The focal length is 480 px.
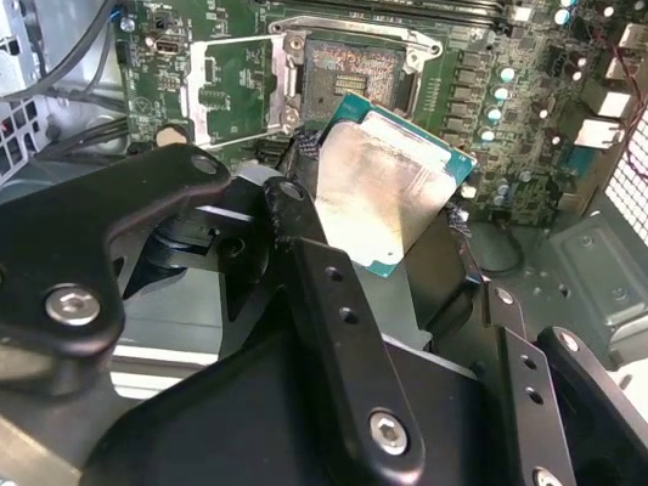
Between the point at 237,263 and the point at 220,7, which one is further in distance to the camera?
the point at 220,7

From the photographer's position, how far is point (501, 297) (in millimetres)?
112

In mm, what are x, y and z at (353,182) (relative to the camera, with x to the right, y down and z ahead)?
(9, -18, 141)

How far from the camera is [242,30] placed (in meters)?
0.278

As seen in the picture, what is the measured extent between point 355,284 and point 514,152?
10.65 inches

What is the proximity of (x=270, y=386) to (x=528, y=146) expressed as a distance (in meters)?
0.294

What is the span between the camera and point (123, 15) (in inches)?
10.82

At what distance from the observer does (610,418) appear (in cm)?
9.1

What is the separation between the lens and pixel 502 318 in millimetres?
104

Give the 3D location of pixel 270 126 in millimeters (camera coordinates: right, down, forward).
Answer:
(-34, -75, 311)

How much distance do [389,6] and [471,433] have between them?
0.250 meters

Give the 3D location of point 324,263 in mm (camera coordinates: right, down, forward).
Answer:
(0, 4, 87)

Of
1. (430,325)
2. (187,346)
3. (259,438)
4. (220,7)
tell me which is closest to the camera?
(259,438)

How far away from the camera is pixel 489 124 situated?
30.5cm

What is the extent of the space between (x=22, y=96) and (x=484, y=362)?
0.810ft

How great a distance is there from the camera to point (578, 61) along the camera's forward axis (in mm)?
267

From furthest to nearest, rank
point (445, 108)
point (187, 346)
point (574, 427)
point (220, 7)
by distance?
point (445, 108), point (220, 7), point (187, 346), point (574, 427)

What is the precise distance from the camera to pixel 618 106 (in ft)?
0.869

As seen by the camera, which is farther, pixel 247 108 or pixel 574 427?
pixel 247 108

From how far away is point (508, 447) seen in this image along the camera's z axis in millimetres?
70

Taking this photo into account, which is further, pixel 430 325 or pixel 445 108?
pixel 445 108

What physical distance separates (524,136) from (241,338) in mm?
271
